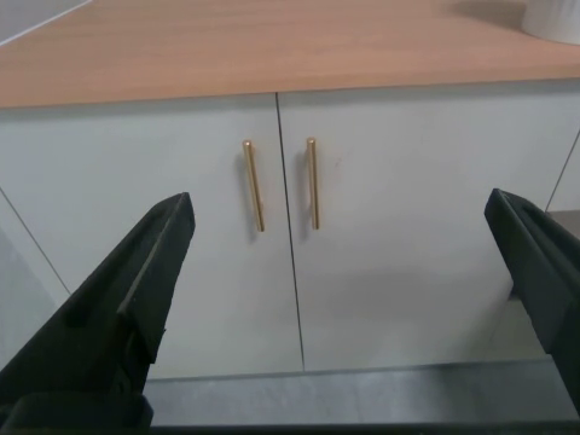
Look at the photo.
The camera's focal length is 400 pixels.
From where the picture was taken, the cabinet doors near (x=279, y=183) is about 51.3 centimetres away.
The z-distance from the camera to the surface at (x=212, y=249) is 58.8 centimetres.
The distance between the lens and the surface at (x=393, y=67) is 42.3 centimetres.
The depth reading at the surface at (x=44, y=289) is 64.1 centimetres.
